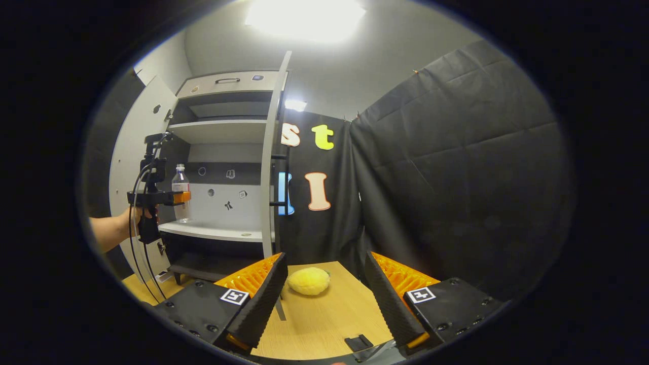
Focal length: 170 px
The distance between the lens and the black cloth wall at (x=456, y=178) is 19 in.
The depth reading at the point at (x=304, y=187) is 44 in.
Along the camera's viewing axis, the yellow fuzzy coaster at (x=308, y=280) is 23 in out.
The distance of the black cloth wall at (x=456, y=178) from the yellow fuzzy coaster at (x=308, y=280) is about 30 in.
